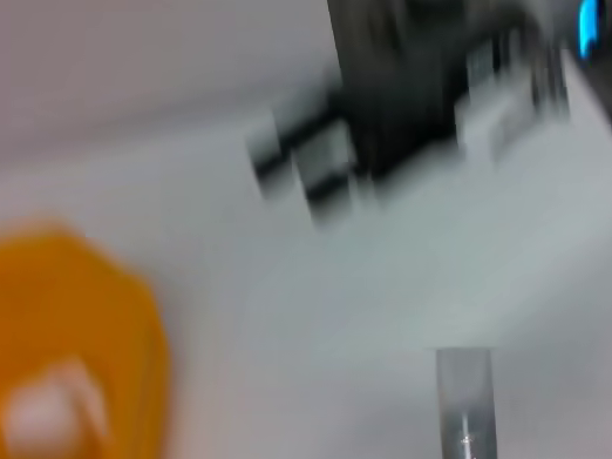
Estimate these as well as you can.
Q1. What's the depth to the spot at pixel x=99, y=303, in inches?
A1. 17.4 in.

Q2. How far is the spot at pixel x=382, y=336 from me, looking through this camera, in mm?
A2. 451 mm.

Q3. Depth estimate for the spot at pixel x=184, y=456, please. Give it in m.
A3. 0.423 m.

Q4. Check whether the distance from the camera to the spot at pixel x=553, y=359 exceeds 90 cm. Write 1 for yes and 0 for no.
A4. 0

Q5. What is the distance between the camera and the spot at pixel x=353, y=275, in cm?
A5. 49.2 cm.

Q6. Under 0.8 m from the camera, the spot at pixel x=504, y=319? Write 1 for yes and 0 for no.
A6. 1

